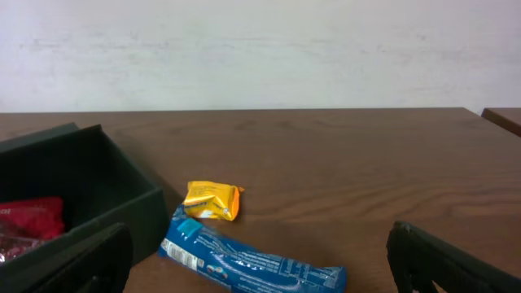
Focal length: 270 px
Prompt: Annotating this image, I draw a line starting at the gripper and ending at the yellow packet at pixel column 210, row 203. Does it head right or left?
Response: Left

Prompt: Cropping away the half of the image without the part of the dark box at pixel column 63, row 162, which half would be kept, left or right?
Response: Left

Prompt: If a scanner read this picture from top to bottom, which of the blue packet at pixel column 248, row 271 or the yellow packet at pixel column 210, row 203 would get scanned last?
Response: The blue packet

Prompt: If the wrist turned the camera toward the dark box at pixel column 63, row 162, would it be turning right or left?
Response: Left

